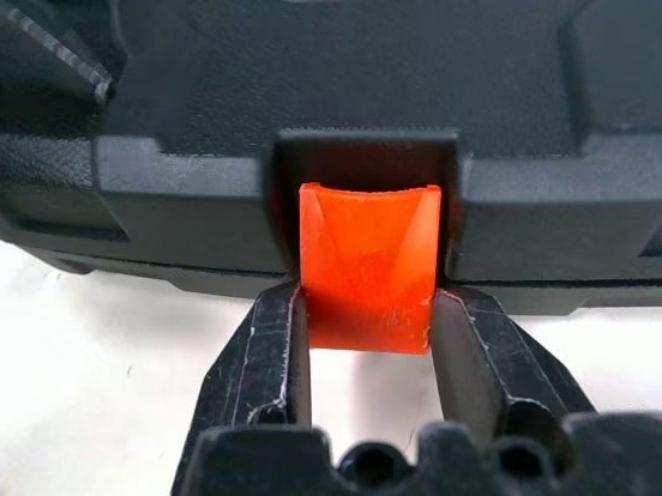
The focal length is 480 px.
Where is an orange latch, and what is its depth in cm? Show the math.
Location: (367, 242)
Opposite edges: (301, 267), (435, 270)
Span in the image = √((435 − 301)² + (270 − 267)²) = 134 px
Real span ≈ 2.9 cm
Distance from the camera = focal length × real span ÷ span in the image = 480 × 2.9 ÷ 134 = 10.4 cm
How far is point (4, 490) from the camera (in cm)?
12.0
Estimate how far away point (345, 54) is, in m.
0.099
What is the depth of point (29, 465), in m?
0.123
